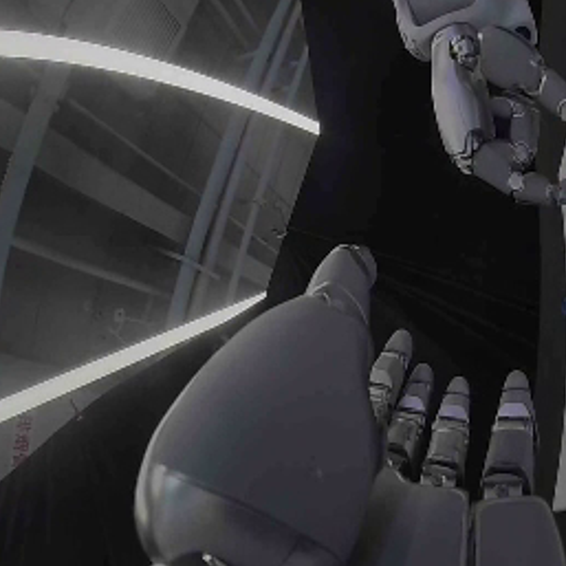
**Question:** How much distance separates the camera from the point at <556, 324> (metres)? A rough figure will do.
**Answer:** Around 0.27m

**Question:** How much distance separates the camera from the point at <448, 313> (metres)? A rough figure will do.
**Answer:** Around 0.91m

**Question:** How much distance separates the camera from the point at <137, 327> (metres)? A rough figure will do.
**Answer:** Around 2.26m

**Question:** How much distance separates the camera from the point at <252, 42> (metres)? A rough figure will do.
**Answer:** Around 2.48m

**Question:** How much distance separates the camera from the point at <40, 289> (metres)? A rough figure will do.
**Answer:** Around 1.78m

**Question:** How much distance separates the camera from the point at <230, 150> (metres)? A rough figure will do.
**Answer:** Around 2.28m

